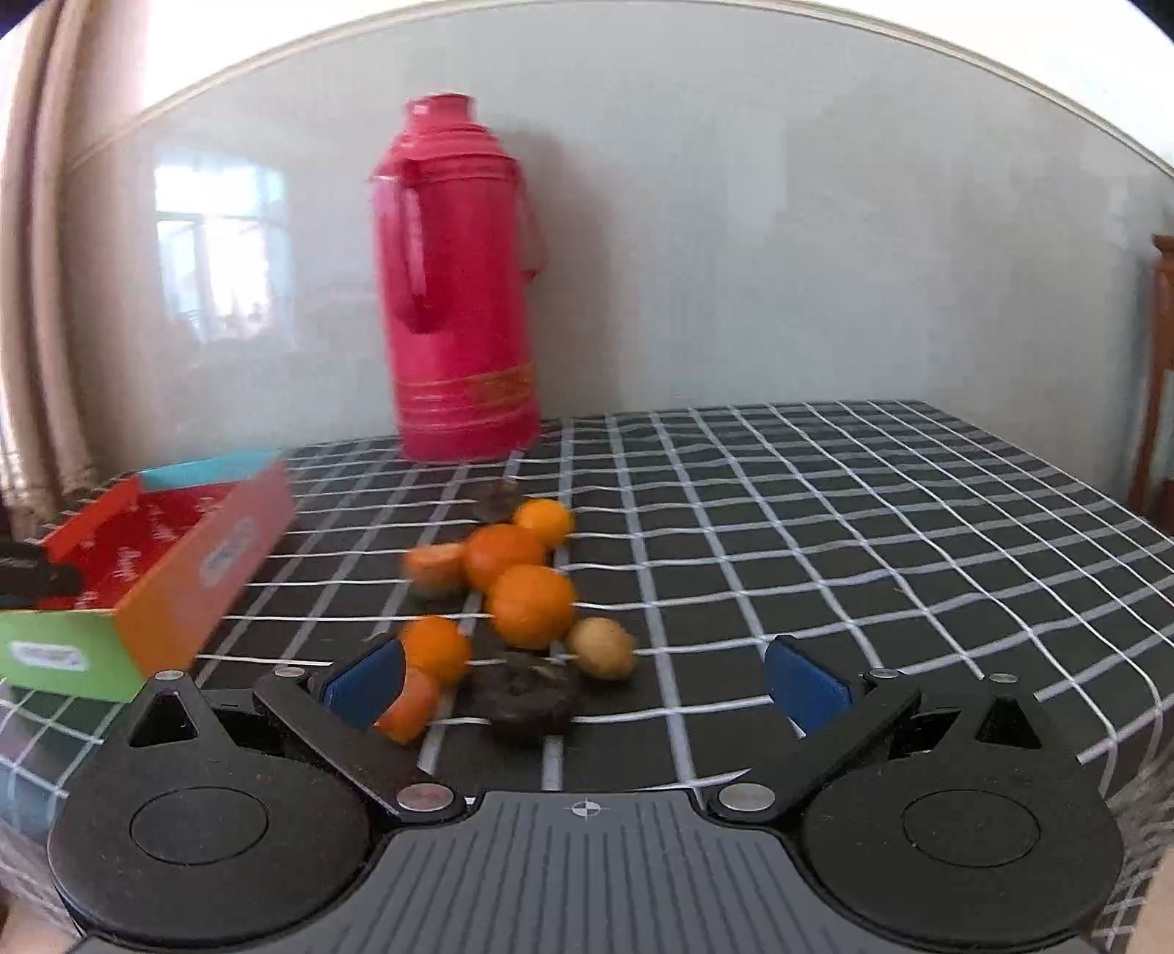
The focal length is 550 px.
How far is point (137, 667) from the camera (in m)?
0.181
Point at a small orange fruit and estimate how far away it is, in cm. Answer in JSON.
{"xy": [540, 514], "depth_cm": 31.3}
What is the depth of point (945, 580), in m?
0.253
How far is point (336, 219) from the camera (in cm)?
52.8
